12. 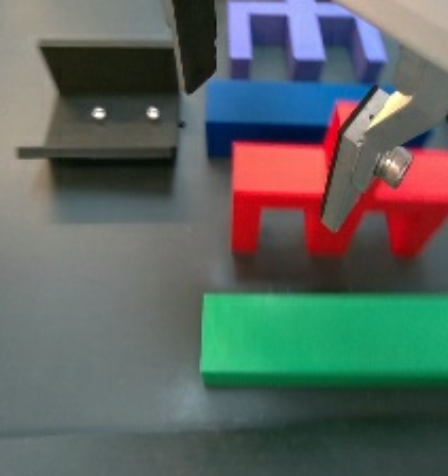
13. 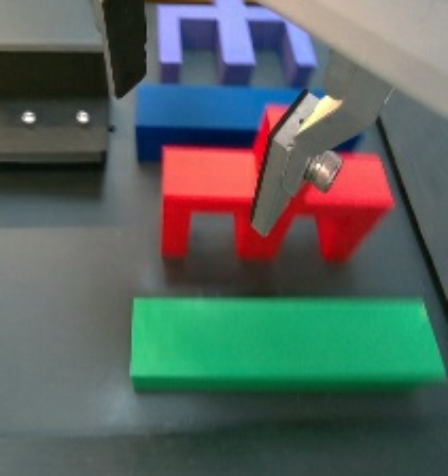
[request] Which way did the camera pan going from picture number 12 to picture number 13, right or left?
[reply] Right.
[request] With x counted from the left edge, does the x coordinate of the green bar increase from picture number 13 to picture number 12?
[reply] Yes.
